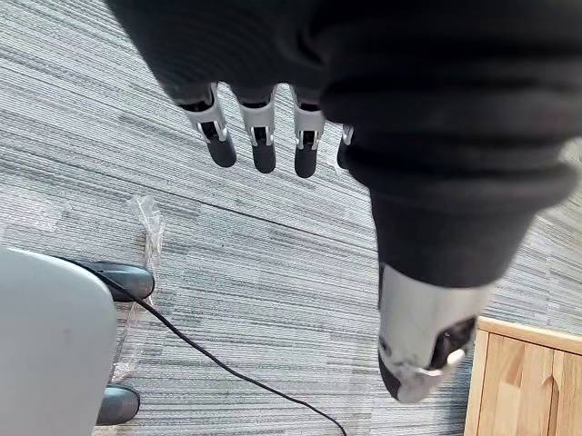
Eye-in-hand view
The surface at (34, 322) — depth? (Unit: inches)
6.1 inches
The surface at (476, 277) — depth? (Unit: inches)
2.4 inches
The surface at (109, 310) — depth? (Unit: inches)
7.0 inches
The surface at (26, 175) — depth? (Unit: inches)
17.6 inches
The surface at (39, 182) — depth? (Unit: inches)
17.9 inches
